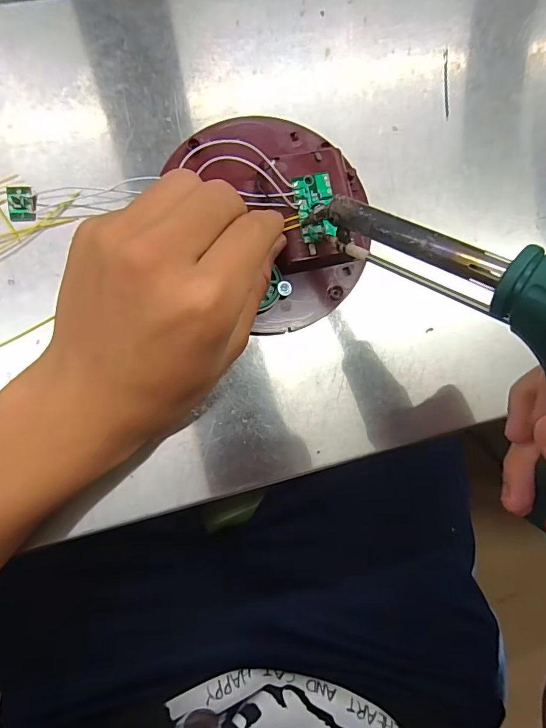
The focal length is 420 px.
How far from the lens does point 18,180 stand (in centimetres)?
22.2

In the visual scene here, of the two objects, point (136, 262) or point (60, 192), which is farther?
point (60, 192)

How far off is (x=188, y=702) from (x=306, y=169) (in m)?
0.354

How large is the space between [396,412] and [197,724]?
0.253m

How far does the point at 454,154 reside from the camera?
0.260 metres

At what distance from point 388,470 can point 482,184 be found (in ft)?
0.710

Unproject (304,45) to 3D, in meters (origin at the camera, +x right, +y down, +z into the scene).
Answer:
(0.019, -0.192, 0.251)

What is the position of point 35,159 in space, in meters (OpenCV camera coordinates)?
(-0.128, -0.110, 0.224)

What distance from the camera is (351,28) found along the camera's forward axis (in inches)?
10.17

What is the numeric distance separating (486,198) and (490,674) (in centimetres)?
40.6

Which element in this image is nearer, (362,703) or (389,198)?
(389,198)

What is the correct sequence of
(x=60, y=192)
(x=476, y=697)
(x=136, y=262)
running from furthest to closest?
(x=476, y=697)
(x=60, y=192)
(x=136, y=262)

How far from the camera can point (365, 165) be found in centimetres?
25.0

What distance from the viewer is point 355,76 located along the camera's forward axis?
254 millimetres

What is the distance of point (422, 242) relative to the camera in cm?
16.5

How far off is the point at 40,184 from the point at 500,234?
0.876 feet

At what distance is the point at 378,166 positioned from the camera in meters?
0.252

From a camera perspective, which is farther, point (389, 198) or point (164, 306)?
point (389, 198)

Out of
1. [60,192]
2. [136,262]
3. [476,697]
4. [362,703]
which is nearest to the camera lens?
[136,262]

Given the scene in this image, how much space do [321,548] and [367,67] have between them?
34.4 centimetres

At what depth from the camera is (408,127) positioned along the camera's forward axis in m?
0.256

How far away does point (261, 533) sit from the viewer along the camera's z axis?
351 mm

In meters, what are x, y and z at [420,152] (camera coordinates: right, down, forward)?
(0.091, -0.130, 0.256)
